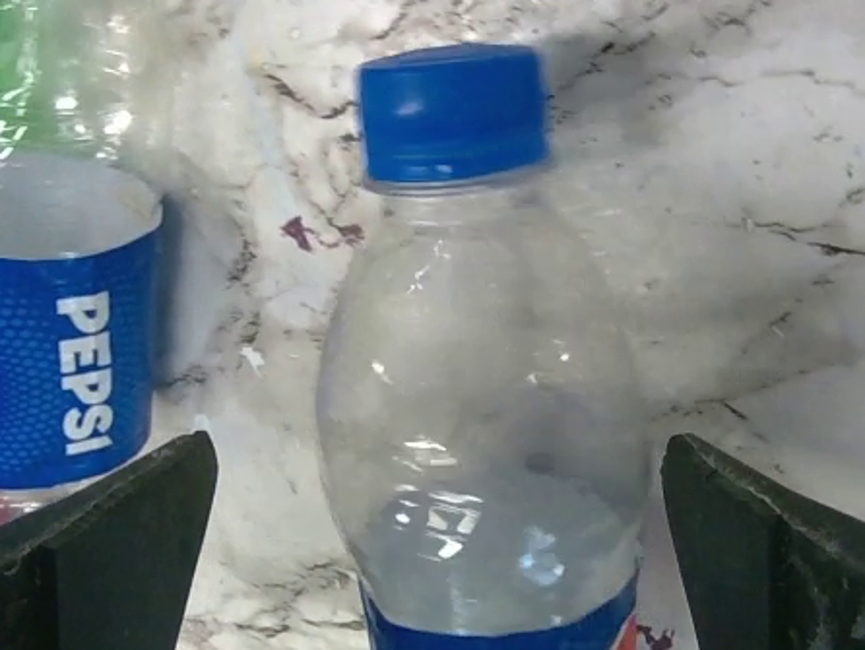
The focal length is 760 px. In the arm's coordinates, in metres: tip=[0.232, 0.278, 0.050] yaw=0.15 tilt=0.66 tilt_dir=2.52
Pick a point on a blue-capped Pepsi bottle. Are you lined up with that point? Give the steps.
Blue-capped Pepsi bottle: pixel (454, 274)
Spot straight below the gripper: (437, 456)
Offset right in the image ≈ 0.006 m
Offset up in the image ≈ 0.039 m
Image right, in the arm's axes = (cos(yaw), sin(yaw)) = (cos(0.15), sin(0.15)) = (0.989, 0.149)
Image up, in the arm's axes = (-sin(yaw), cos(yaw)) = (-0.149, 0.989)
Move = offset right * image right + offset up * image up = 0.006 * (0.989, 0.149) + 0.039 * (-0.149, 0.989) = (0.000, 0.039) m
Goal = tip + move = (0.232, 0.278) + (0.000, 0.039) = (0.232, 0.317) m
Length of the move = sqrt(0.000^2 + 0.039^2) = 0.039 m
Lined up (within 0.02 m)? 0.039 >= 0.02, so no
